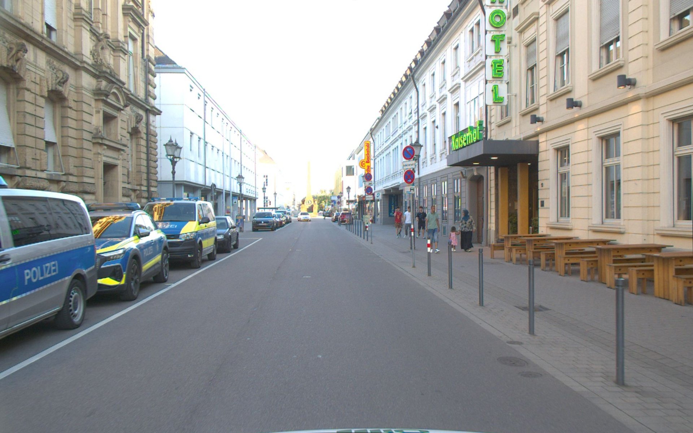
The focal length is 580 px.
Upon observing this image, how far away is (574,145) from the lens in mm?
17079

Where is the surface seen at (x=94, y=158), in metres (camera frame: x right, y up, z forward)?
(-11.21, 2.28, 25.35)

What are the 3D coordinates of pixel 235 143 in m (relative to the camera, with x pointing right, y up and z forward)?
(-14.29, 8.14, 71.68)

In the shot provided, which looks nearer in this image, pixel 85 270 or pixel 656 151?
pixel 85 270

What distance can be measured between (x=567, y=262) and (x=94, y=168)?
788 inches

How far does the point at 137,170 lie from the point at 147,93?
451 centimetres

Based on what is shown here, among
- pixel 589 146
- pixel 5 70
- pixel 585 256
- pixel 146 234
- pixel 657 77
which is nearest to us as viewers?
pixel 146 234

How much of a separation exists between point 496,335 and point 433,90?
3248 centimetres

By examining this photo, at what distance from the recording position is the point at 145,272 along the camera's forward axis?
11.6 meters

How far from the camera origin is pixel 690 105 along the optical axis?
11953mm

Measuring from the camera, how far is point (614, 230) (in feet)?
48.4

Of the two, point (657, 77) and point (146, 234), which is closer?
point (146, 234)

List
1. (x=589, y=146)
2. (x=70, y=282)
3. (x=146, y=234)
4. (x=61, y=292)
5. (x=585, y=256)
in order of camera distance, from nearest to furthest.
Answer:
(x=61, y=292)
(x=70, y=282)
(x=146, y=234)
(x=585, y=256)
(x=589, y=146)

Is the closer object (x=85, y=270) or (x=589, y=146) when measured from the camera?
(x=85, y=270)

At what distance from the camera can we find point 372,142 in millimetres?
76260

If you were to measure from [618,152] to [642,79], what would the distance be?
2155 millimetres

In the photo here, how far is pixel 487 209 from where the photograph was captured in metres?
25.9

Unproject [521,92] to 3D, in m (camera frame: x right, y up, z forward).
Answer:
(6.31, 4.30, 21.79)

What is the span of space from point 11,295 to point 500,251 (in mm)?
17943

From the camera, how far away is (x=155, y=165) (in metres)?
35.2

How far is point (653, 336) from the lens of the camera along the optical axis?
739 cm

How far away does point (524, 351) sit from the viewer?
6.61m

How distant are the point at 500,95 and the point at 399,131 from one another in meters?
30.6
